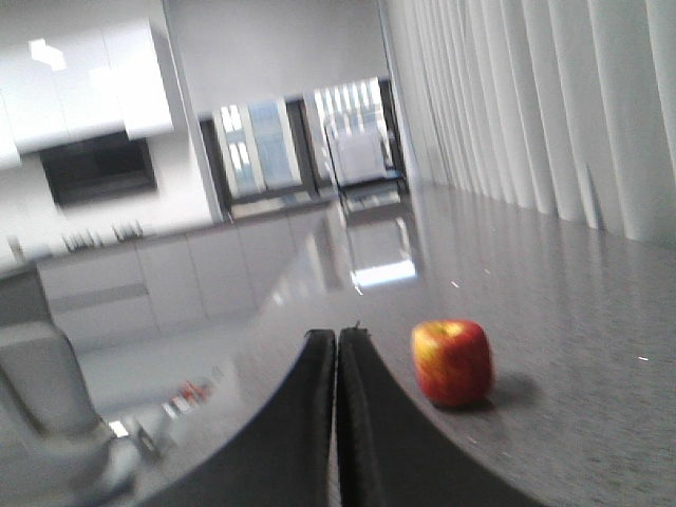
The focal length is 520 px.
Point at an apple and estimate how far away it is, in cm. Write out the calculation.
Pixel: (451, 349)
Opposite edges: (446, 320), (459, 404)
Apparent size = sqrt((459 - 446)^2 + (404 - 320)^2) = 85 px
True size: about 7.4 cm
Depth = focal length * true size / apparent size = 520 * 7.4 / 85 = 45.3 cm
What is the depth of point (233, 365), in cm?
68.7
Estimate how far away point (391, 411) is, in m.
0.09
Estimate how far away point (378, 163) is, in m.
2.71
